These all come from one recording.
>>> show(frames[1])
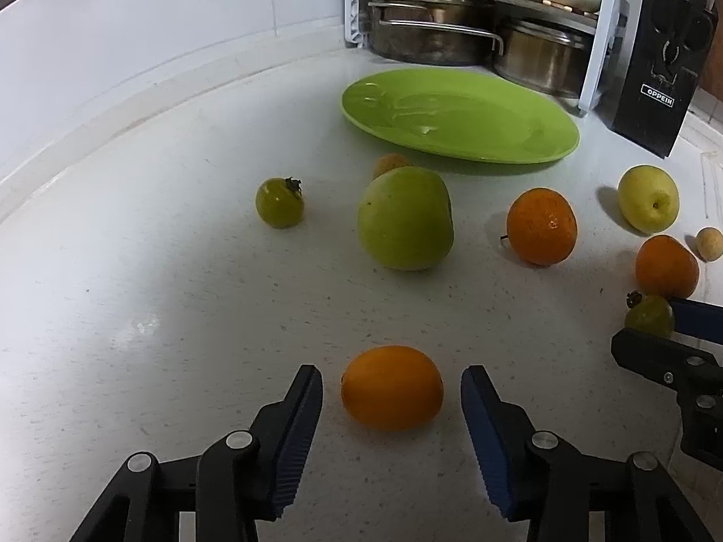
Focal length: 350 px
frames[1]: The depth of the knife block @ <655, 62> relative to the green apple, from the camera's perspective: farther.
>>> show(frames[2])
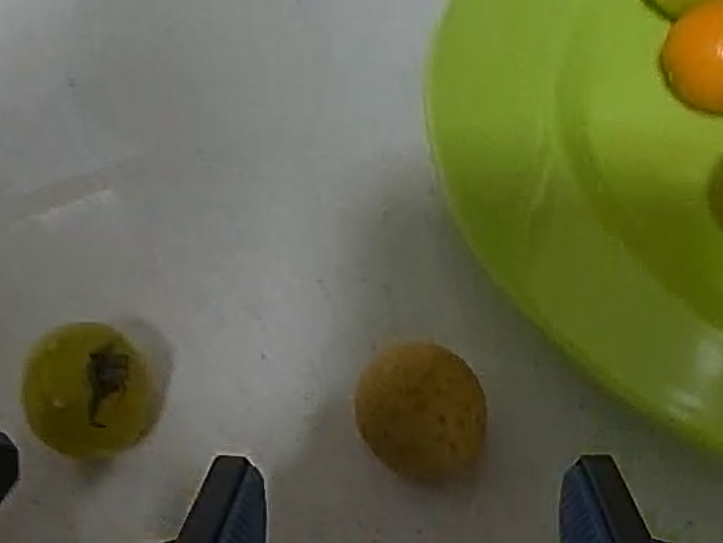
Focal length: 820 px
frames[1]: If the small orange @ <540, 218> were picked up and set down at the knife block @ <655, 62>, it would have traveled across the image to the right.
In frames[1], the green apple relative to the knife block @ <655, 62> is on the left.
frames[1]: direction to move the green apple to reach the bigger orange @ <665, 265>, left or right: right
